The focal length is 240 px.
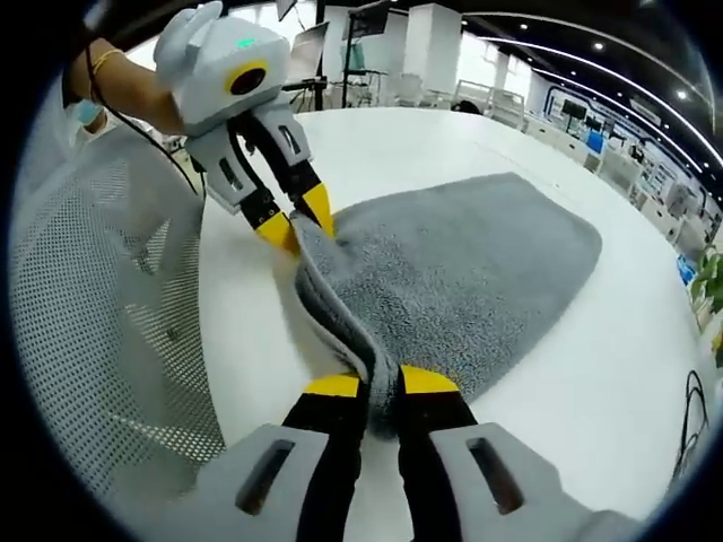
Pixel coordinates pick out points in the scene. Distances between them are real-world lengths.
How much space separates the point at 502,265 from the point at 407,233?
0.274ft

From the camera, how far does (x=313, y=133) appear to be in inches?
17.82

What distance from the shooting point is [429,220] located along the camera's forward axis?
20.8 cm

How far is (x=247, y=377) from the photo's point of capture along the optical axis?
0.387ft

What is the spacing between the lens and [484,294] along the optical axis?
0.154m

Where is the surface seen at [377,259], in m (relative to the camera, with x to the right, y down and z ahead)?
(0.004, -0.003, 0.170)

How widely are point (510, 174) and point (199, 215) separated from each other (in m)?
0.441

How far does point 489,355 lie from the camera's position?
0.124 m

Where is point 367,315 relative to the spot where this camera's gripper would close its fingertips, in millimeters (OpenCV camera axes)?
(-14, -24, 11)

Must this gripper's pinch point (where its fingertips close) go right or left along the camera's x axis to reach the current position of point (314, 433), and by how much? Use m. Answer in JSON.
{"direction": "left", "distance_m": 0.029}

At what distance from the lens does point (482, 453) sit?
0.045 meters

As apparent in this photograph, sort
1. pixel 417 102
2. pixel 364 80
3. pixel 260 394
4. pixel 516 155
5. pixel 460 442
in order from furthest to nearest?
pixel 417 102 → pixel 364 80 → pixel 516 155 → pixel 260 394 → pixel 460 442

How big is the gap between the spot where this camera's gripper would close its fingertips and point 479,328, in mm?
58

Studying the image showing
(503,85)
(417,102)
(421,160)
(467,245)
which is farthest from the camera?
(503,85)

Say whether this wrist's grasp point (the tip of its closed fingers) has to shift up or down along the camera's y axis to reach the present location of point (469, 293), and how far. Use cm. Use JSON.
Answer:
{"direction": "up", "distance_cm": 3.4}

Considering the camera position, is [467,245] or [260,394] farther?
[467,245]

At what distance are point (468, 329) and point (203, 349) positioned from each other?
6.88 inches

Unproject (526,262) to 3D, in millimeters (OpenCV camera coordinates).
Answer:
(135, 0, 178)

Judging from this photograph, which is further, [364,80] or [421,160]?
[364,80]

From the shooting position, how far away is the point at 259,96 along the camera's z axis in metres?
0.116

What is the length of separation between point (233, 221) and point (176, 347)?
0.488 feet

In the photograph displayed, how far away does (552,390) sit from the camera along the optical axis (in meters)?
0.111

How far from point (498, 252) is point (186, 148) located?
252mm

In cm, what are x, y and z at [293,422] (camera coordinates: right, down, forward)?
(-2.6, 5.2, 6.2)

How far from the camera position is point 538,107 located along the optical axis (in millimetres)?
4288

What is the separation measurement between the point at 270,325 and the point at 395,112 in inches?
31.84

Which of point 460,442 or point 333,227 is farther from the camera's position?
point 333,227
